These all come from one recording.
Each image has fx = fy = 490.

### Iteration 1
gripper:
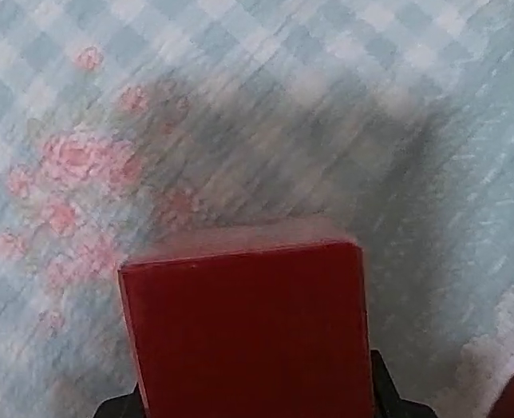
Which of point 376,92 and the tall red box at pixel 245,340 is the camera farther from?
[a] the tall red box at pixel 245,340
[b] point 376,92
[b] point 376,92
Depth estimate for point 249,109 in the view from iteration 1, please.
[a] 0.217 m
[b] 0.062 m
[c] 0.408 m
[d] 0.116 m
[d] 0.116 m
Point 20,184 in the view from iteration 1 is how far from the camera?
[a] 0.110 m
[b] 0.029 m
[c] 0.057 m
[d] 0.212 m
[a] 0.110 m

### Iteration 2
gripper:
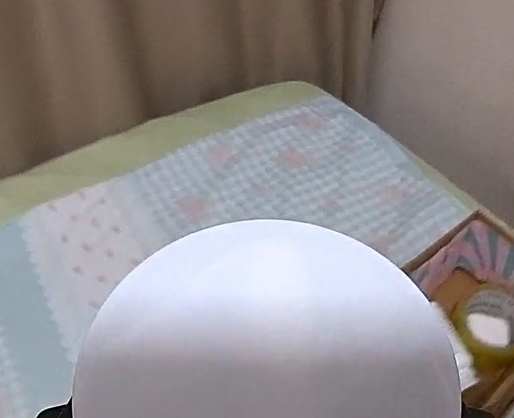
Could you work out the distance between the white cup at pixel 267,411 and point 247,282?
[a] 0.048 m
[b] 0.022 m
[b] 0.022 m
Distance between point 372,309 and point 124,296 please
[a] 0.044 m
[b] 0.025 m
[a] 0.044 m
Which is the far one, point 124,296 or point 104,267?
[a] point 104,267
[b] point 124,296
[a] point 104,267
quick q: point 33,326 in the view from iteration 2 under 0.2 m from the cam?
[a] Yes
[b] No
[b] No
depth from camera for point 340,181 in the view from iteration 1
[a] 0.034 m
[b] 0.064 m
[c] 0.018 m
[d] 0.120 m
[d] 0.120 m
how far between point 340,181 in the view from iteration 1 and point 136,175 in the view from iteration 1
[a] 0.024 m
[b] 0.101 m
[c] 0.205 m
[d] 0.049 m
[d] 0.049 m
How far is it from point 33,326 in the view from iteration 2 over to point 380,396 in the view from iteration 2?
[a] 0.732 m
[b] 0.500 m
[b] 0.500 m
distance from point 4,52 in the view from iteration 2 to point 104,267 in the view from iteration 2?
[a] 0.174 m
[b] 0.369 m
[b] 0.369 m
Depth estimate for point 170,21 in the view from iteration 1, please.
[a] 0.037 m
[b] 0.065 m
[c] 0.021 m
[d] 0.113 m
[d] 0.113 m
